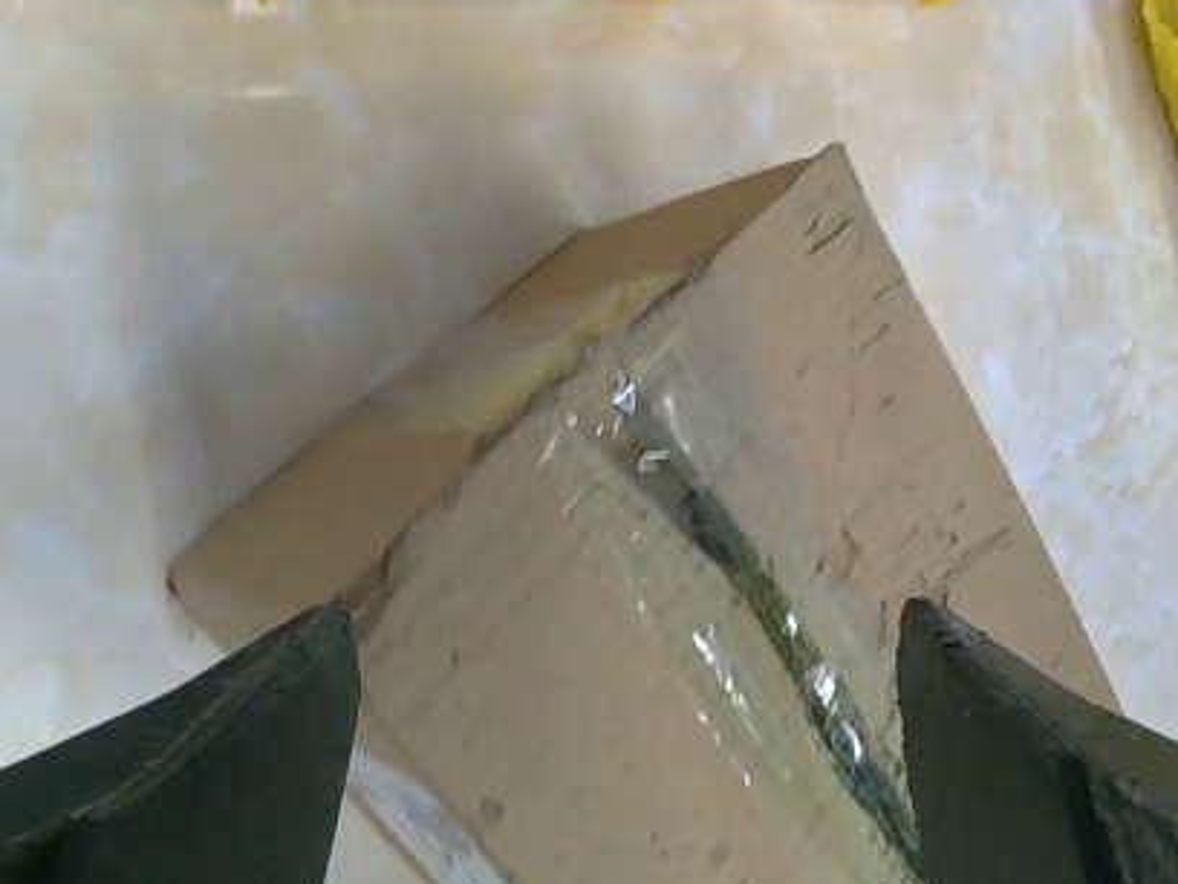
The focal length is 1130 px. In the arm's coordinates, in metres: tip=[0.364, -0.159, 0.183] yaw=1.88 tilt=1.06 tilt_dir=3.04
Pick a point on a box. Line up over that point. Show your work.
Box: at (630, 535)
Going straight down, the gripper lands at: (421, 612)
Offset right in the image ≈ 0.046 m
Offset up in the image ≈ 0.014 m
Image right, in the arm's axes = (cos(yaw), sin(yaw)) = (cos(1.88), sin(1.88)) = (-0.304, 0.953)
Image up, in the arm's axes = (-sin(yaw), cos(yaw)) = (-0.953, -0.304)
Move = offset right × image right + offset up × image up = 0.046 × (-0.304, 0.953) + 0.014 × (-0.953, -0.304) = (-0.027, 0.040) m
Target = tip + move = (0.364, -0.159) + (-0.027, 0.040) = (0.337, -0.119) m
Length of the move = √((-0.027)² + 0.040²) = 0.048 m
Lined up before the move (within 0.02 m)? 0.048 ≥ 0.02, so no
